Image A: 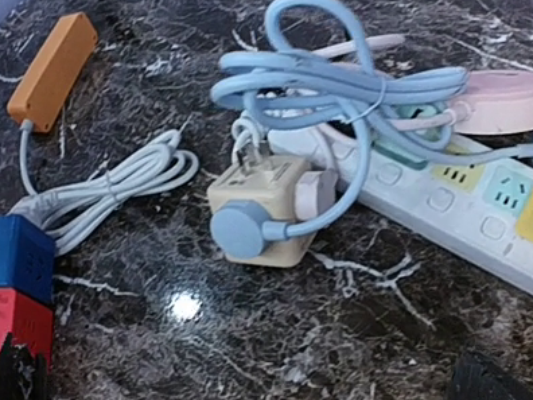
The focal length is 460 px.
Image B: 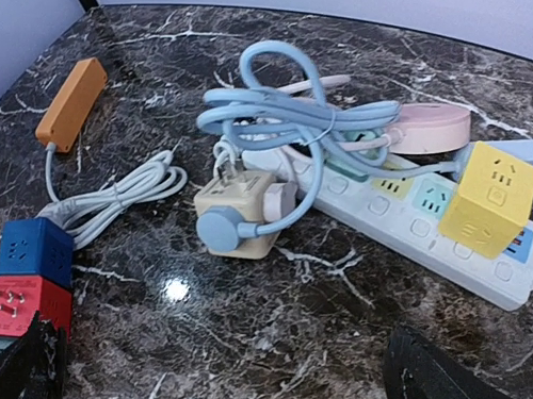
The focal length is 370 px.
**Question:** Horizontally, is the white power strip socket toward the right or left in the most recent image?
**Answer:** Right.

